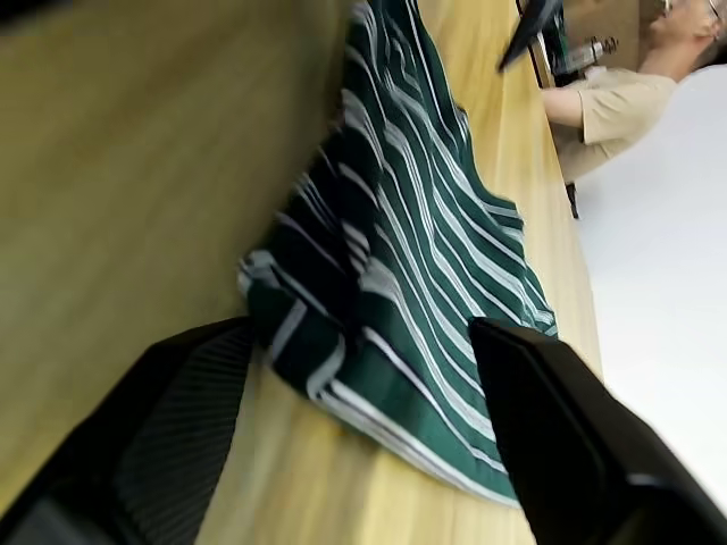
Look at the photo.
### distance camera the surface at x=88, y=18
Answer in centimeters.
Approx. 8.5cm

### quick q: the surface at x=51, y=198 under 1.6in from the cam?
No

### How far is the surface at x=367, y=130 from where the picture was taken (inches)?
Approx. 5.6in

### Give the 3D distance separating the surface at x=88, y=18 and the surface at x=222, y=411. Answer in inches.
Approx. 4.1in

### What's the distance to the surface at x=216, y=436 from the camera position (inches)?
Approx. 3.0in

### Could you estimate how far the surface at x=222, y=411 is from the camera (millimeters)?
Approx. 78mm

